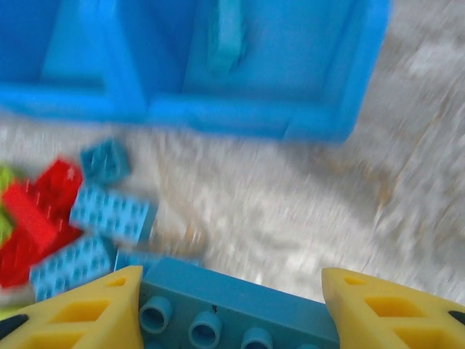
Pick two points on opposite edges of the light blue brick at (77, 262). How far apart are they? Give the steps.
Actual span ≈ 6.8 cm
Endpoints: (32, 283), (113, 247)
Span in the image = √((113 - 32)² + (283 - 247)²) = 89 px
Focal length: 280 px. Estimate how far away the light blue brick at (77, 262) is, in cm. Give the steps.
Distance from the camera = focal length · actual span / span in the image = 280 · 6.8 / 89 = 21.4 cm
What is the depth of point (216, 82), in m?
0.257
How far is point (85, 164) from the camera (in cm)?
23.7
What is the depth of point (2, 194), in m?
0.231
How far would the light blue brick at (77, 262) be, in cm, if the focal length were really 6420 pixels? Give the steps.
Distance from the camera = focal length · actual span / span in the image = 6420 · 6.8 / 89 = 490.5 cm
